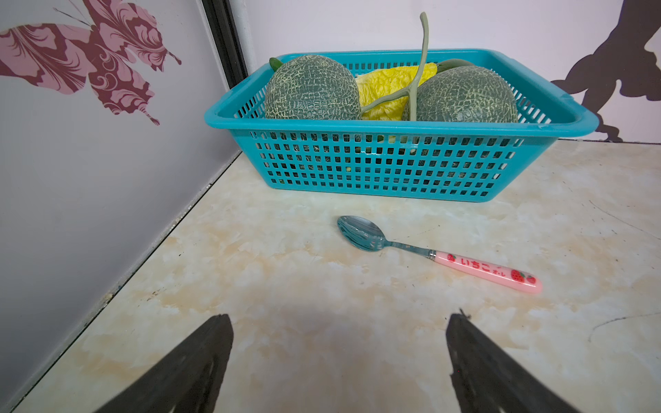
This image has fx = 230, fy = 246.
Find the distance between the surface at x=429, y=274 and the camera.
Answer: 8.1 inches
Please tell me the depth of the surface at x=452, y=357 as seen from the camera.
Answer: 3.6 inches
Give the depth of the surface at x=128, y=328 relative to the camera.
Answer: 7.2 inches
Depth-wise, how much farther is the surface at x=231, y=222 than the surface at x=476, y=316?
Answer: 3.3 inches
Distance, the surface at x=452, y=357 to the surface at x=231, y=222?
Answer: 9.3 inches
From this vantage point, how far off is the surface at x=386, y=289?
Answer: 7.7 inches
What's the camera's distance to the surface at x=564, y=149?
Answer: 13.4 inches
